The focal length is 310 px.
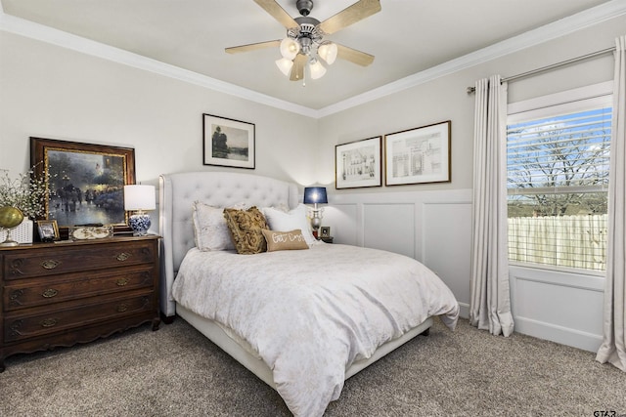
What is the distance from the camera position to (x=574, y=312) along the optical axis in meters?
2.45

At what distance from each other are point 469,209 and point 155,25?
3.26 meters

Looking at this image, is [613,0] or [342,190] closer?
[613,0]

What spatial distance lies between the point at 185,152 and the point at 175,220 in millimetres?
788

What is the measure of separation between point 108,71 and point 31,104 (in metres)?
0.68

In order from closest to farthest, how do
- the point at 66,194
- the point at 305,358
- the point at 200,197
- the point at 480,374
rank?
1. the point at 305,358
2. the point at 480,374
3. the point at 66,194
4. the point at 200,197

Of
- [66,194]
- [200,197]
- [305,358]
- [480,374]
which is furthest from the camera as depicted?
[200,197]

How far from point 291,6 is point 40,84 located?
7.19 ft

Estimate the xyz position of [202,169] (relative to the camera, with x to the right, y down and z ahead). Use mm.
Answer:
(-1281, -456, 3572)

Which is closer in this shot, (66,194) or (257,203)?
(66,194)

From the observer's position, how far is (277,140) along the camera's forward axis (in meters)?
4.28

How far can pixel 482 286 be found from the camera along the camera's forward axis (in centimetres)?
281

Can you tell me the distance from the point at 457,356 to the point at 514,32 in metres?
2.70

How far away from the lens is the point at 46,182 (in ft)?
8.32

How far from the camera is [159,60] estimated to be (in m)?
3.10

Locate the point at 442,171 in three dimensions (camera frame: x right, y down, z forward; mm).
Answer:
(1381, -396, 3270)

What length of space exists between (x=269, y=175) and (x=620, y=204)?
3450mm

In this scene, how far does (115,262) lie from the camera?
252 cm

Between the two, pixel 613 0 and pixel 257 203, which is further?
pixel 257 203

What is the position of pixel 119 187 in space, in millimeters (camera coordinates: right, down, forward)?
(-1844, -205, 2930)

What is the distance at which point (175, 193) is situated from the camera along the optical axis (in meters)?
3.16

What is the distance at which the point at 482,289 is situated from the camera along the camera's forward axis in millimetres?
2809

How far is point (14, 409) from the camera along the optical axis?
168 centimetres
